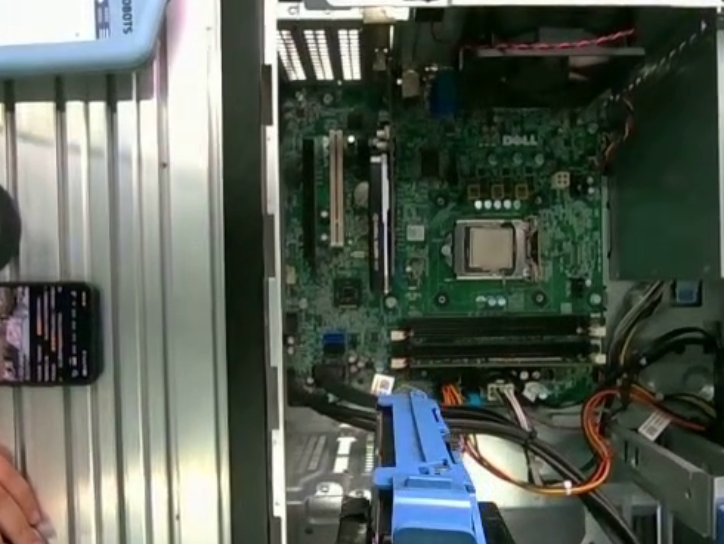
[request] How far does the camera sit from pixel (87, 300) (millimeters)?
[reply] Close to 451 mm.
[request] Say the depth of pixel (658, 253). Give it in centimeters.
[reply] 37.0 cm.
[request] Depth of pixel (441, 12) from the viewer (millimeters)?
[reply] 301 mm or so.
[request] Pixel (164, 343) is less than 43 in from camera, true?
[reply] Yep
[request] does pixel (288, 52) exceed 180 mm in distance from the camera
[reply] Yep
